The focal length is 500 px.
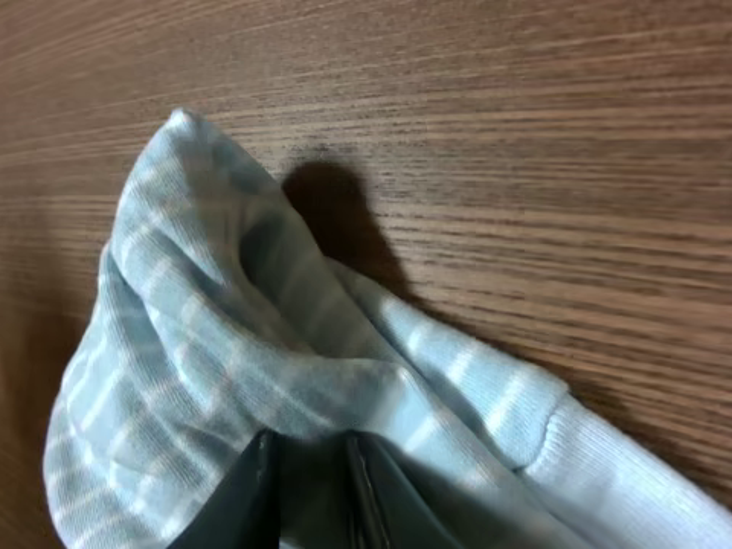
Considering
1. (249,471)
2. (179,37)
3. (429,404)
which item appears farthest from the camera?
(179,37)

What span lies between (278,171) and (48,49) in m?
0.144

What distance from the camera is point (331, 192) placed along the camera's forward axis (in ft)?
0.391

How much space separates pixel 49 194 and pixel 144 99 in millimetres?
65

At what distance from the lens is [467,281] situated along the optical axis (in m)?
0.102

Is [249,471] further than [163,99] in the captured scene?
No

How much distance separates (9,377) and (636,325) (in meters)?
0.225

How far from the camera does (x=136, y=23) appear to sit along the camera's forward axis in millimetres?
164

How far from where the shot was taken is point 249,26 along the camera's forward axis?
0.446 feet

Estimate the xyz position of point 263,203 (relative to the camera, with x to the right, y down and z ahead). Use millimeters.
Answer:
(-23, -16, 109)

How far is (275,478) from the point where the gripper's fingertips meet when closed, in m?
0.017

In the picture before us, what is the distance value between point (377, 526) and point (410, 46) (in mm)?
96

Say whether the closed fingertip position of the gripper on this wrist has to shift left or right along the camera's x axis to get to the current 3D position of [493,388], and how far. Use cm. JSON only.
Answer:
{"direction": "right", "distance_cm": 3.1}

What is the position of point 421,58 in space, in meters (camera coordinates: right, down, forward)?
(0.012, -0.047, 0.109)

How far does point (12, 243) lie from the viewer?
0.654 feet

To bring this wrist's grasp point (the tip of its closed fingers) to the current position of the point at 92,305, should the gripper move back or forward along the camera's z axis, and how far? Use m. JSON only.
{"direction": "forward", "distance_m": 0.072}

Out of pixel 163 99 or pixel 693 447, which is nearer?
pixel 693 447

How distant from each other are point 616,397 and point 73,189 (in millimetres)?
185

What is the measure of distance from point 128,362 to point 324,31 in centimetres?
9.2

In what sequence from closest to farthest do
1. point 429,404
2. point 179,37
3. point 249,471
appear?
point 249,471 < point 429,404 < point 179,37

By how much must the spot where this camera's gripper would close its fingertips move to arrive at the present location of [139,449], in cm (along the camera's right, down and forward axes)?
(-3.7, 0.1, 0.2)

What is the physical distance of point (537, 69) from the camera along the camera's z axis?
9.7 centimetres

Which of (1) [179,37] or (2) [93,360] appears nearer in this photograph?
(2) [93,360]

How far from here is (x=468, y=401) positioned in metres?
0.094

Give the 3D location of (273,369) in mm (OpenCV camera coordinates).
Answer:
(-17, 17, 90)

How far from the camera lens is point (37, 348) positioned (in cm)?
18.4

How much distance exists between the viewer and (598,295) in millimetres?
90
